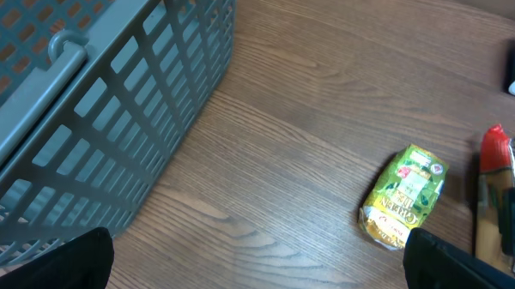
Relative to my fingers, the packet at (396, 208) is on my right.
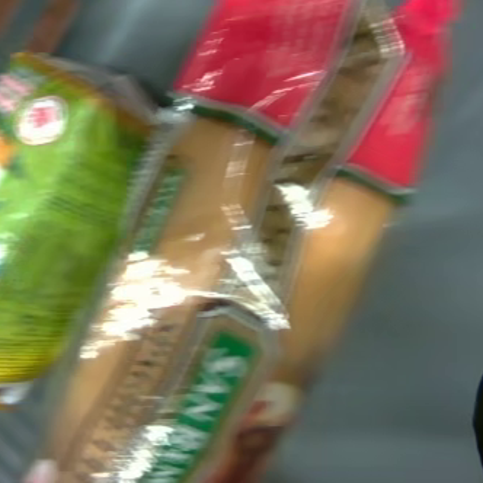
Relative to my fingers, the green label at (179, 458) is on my left.
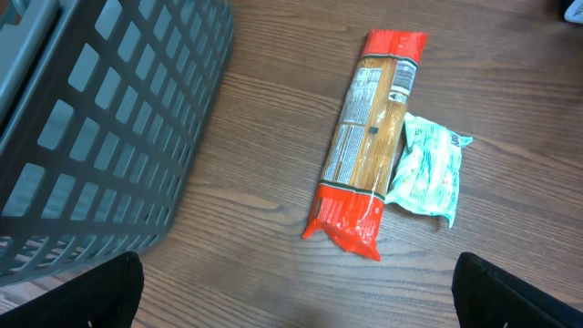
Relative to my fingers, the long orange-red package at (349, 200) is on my right.
